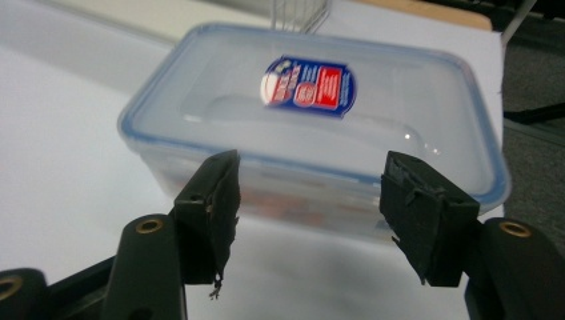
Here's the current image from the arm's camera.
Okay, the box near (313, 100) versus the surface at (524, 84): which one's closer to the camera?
box near (313, 100)
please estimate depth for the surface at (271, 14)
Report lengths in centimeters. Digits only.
33.1
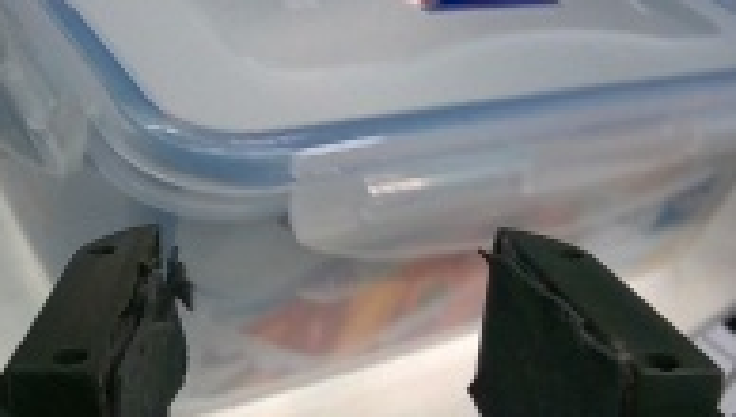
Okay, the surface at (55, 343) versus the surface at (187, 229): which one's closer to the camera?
surface at (55, 343)
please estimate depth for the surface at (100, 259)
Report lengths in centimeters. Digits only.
9.6
